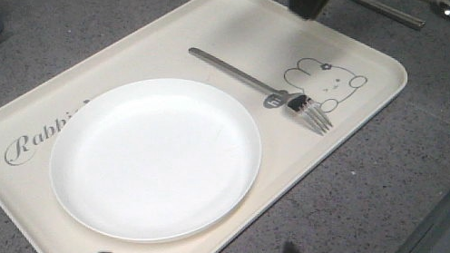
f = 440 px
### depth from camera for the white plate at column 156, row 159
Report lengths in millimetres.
Looks like 402 mm.

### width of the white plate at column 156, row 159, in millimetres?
It's about 182 mm across.

